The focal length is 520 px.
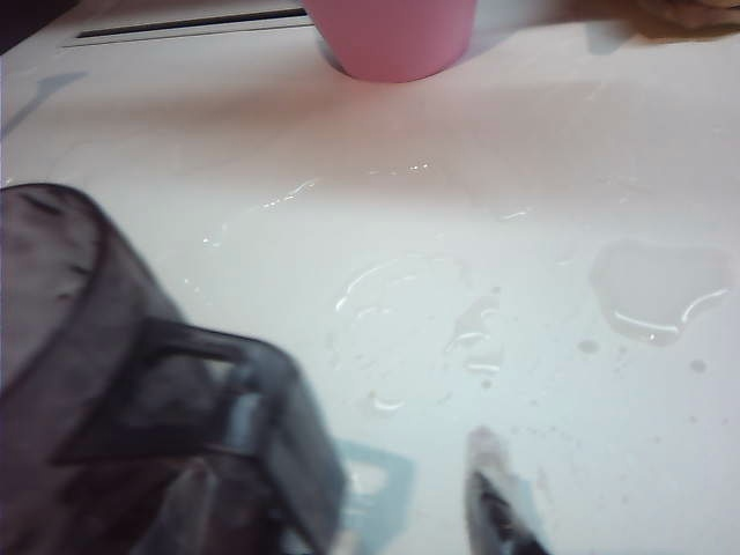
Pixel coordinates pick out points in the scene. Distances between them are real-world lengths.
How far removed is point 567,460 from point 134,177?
0.28 meters

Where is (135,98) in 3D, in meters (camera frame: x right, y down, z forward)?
(-0.176, -0.129, 0.386)

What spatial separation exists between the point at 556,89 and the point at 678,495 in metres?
0.20

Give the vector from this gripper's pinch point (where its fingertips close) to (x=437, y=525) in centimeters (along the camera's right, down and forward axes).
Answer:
(2.5, 2.8, 4.3)

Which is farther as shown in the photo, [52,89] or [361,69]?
[52,89]

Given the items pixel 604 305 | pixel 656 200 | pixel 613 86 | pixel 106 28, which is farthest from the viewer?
pixel 106 28

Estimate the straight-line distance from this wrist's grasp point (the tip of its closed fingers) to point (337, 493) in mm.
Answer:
59

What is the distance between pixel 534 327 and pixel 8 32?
0.66 meters

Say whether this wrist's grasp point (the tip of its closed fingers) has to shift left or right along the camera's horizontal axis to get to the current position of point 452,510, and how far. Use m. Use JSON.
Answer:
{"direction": "right", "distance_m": 0.029}

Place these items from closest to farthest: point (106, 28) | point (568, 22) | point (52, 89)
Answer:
point (568, 22) < point (52, 89) < point (106, 28)

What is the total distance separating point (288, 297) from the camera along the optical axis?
210 millimetres

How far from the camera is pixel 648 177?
20.4cm

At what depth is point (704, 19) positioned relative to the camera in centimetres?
26.3

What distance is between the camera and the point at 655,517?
0.13 metres

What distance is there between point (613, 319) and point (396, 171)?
0.12m

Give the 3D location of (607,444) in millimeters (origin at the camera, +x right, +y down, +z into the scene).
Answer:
(62, 45, 142)

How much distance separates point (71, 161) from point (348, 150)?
0.653ft

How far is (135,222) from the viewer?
275 millimetres

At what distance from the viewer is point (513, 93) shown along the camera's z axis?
26.6 centimetres

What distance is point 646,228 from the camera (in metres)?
0.19

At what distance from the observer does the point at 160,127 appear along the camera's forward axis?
1.125 ft

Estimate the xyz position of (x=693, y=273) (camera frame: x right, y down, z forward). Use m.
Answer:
(0.102, -0.001, 0.170)

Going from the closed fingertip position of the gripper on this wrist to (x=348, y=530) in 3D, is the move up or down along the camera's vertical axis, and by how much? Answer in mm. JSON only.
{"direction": "down", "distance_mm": 32}

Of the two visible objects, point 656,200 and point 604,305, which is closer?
point 604,305

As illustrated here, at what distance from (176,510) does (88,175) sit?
0.29 meters

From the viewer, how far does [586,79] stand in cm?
25.9
